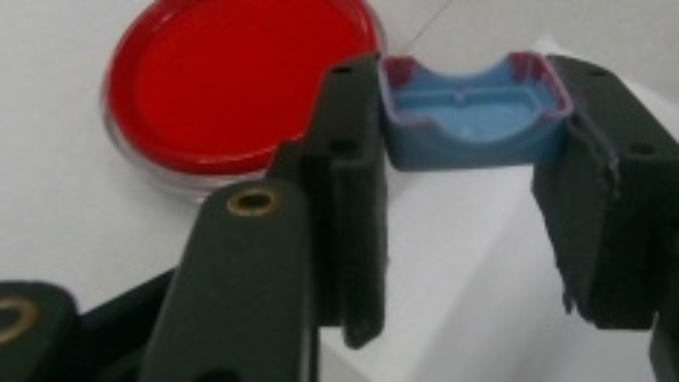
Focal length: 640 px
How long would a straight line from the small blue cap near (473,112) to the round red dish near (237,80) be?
111 mm
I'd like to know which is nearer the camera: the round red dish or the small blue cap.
The small blue cap
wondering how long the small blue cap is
23 mm
